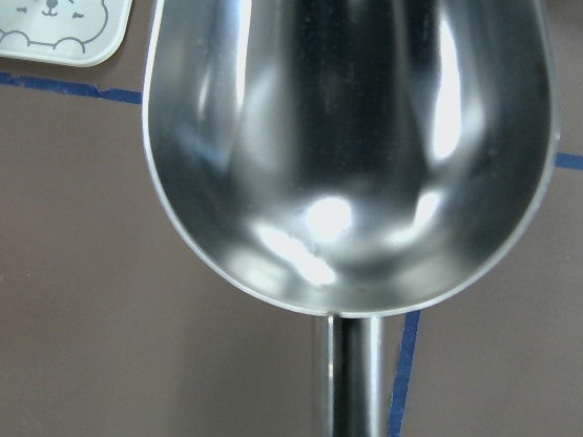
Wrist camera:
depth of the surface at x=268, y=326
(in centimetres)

approximately 34cm

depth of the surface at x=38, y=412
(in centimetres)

approximately 36cm

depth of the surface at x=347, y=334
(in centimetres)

approximately 10cm

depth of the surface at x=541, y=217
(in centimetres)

approximately 32cm

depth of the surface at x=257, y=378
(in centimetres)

approximately 34cm

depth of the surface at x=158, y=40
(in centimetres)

approximately 12cm

